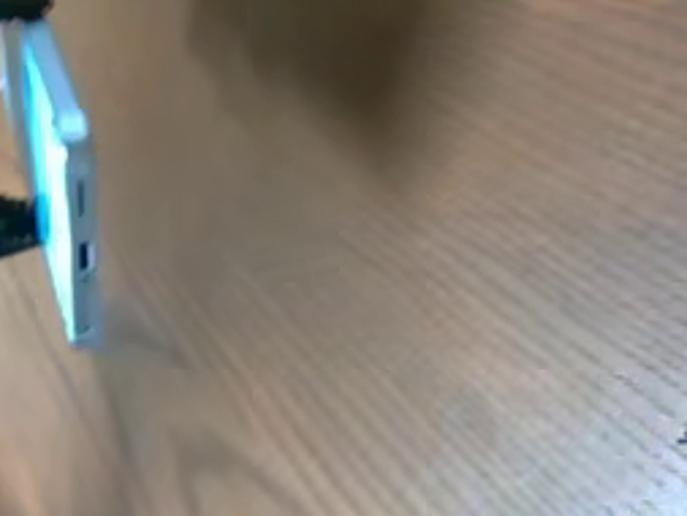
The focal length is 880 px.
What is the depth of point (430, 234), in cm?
24.3
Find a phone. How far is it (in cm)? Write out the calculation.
Pixel: (44, 109)
Endpoints: (22, 22), (99, 316)
Size in the image = sqrt((99 - 22)**2 + (316 - 22)**2) = 304 px
Real size ~ 8.0 cm
Depth = focal length * real size / size in the image = 880 * 8.0 / 304 = 23.2 cm
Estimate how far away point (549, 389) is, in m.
0.21
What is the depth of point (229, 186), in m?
0.33
